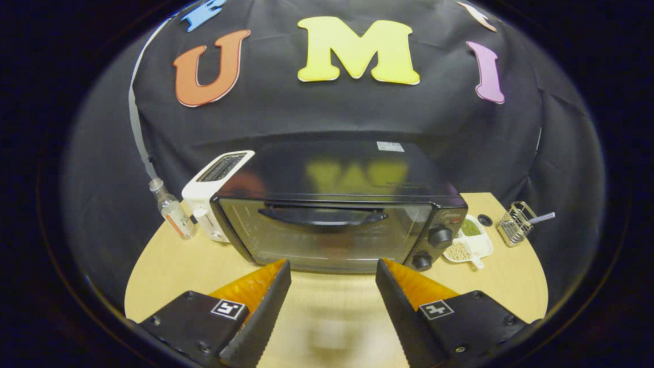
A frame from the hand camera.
- distance from camera to the toaster oven at pixel [339, 223]: 191 millimetres.
- estimated depth of the white toaster at pixel [211, 189]: 293 millimetres.
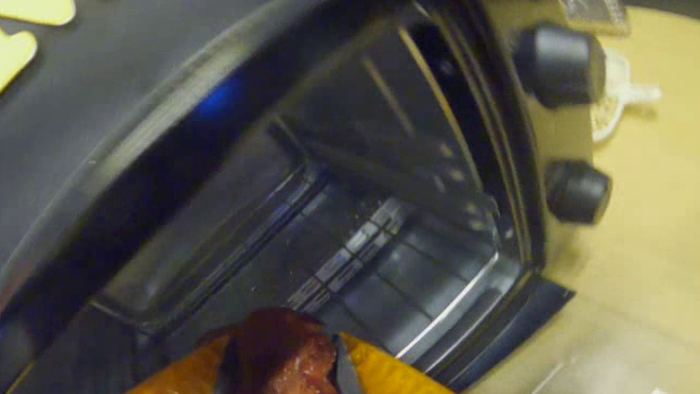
- distance from camera to the spot at [502, 324]: 150 millimetres.
- estimated depth of the spot at [169, 40]: 348 millimetres.
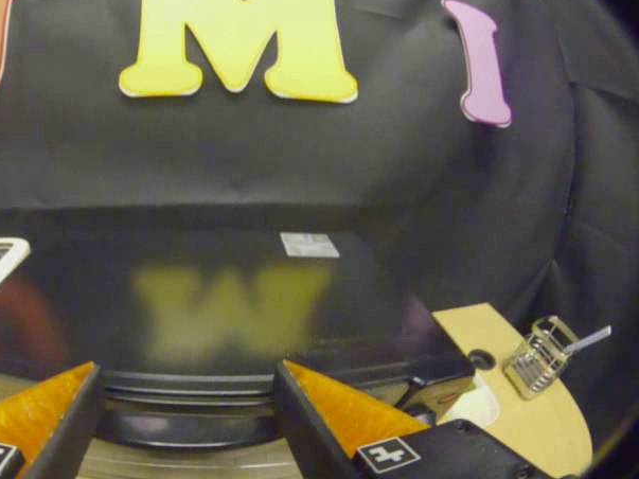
- distance from camera to the oven at pixel [202, 318]: 196 millimetres.
- estimated depth of the spot at [463, 286]: 725 millimetres.
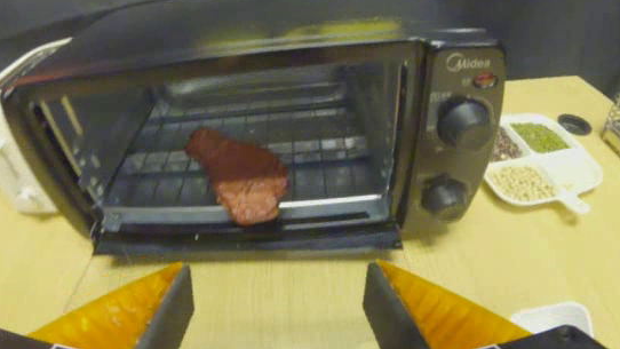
- distance from camera to the spot at [150, 250]: 282 millimetres.
- estimated depth of the spot at [572, 106]: 442 millimetres.
